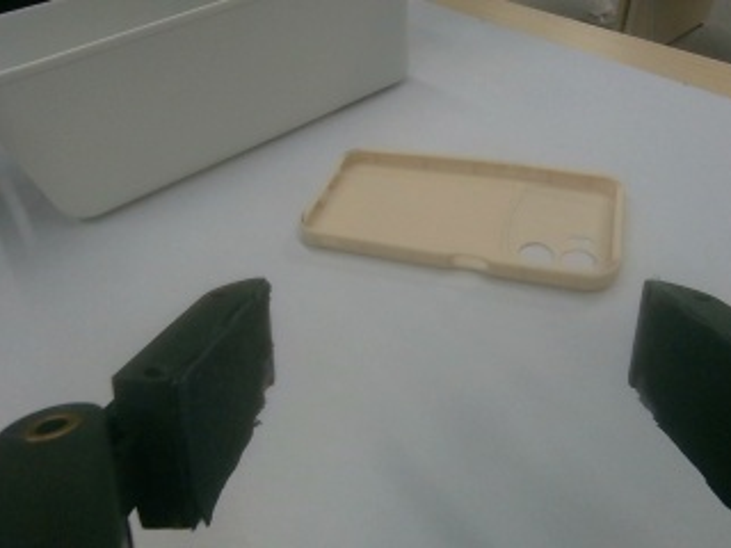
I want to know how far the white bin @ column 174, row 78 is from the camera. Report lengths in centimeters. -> 29.2cm.
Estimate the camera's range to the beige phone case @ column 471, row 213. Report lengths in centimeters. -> Around 27.5cm.
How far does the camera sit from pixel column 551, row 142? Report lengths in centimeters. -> Looks like 31.0cm.
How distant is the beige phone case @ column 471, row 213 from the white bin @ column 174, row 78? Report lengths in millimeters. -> Roughly 186mm.
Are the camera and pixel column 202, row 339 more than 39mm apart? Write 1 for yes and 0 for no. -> 1
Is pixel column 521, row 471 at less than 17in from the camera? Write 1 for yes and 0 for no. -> 1
